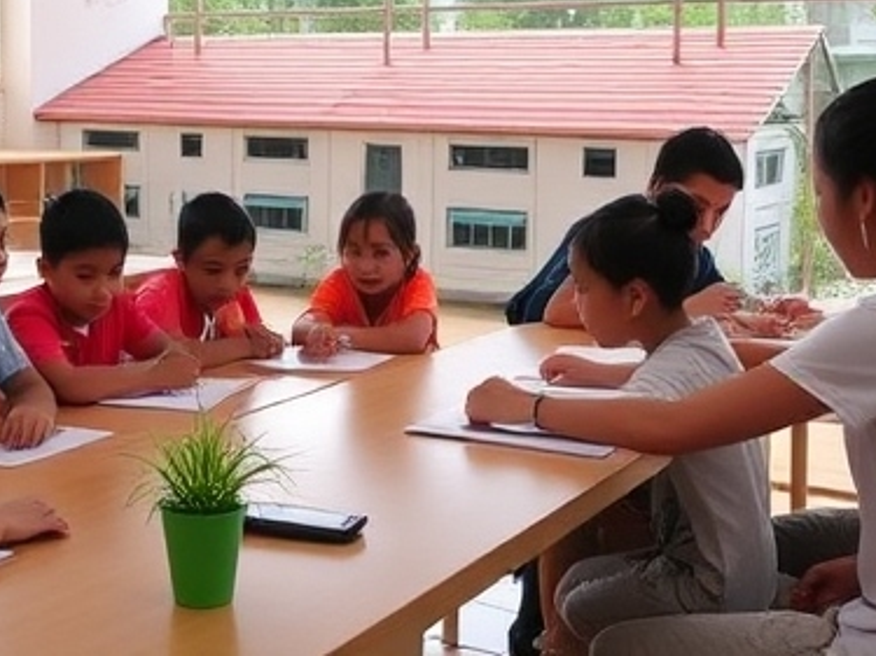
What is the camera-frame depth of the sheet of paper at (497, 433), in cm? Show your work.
Opposite edges: (407, 425), (615, 451)
True size across the line of sight ≈ 31.4 cm
Size in the image = √((615 − 407)² + (451 − 425)²) = 210 px
Focal length ≈ 1390 px
Distance = focal length × true size / size in the image = 1390 × 31.4 / 210 = 207.8 cm
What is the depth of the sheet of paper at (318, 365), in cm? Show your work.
Opposite edges: (252, 361), (384, 363)
True size across the line of sight ≈ 26.9 cm
Size in the image = √((384 − 252)² + (363 − 361)²) = 132 px
Distance = focal length × true size / size in the image = 1390 × 26.9 / 132 = 283.3 cm
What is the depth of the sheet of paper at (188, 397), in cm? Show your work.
Opposite edges: (101, 402), (256, 380)
True size across the line of sight ≈ 27.3 cm
Size in the image = √((256 − 101)² + (402 − 380)²) = 157 px
Distance = focal length × true size / size in the image = 1390 × 27.3 / 157 = 241.7 cm
